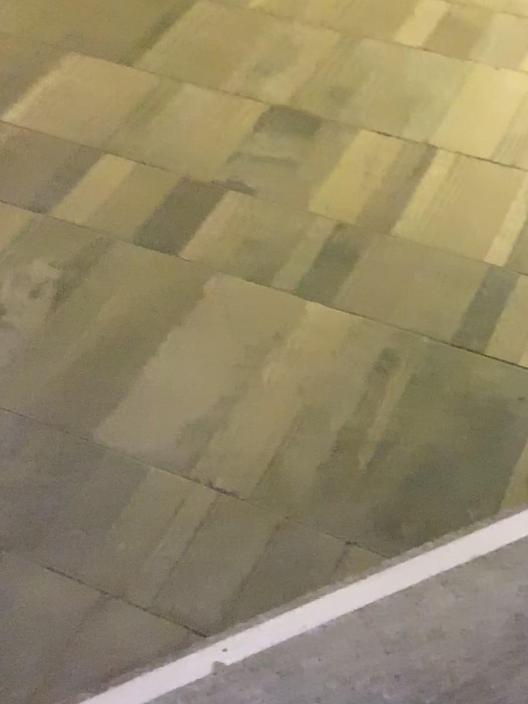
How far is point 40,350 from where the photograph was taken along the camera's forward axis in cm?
247

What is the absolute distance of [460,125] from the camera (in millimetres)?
2928

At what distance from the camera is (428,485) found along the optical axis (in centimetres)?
214

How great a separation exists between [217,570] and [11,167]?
1475 mm

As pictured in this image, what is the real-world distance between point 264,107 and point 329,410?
3.88ft

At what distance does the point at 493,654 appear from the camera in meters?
1.69

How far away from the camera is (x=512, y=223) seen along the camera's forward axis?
104 inches

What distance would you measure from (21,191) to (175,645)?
58.2 inches

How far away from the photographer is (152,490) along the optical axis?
218 cm

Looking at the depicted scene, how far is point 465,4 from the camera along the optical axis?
335cm

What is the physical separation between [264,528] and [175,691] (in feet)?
1.44

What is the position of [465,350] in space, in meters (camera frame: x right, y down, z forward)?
(0.49, 0.00, 2.38)

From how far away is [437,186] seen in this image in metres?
2.76

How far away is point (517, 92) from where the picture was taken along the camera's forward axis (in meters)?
3.01

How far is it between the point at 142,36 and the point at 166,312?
127 cm

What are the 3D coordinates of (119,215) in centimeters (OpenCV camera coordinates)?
(-40, -38, 277)

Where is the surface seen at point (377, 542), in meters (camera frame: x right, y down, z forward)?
(0.24, 0.40, 2.06)
